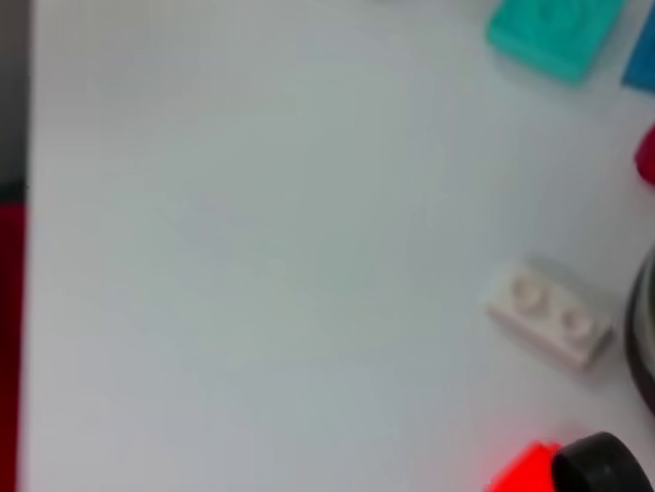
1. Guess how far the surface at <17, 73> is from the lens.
90.1 cm
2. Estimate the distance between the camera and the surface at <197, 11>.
31.0 cm
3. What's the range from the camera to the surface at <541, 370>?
25.9 cm
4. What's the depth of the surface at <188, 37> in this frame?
30.7 cm
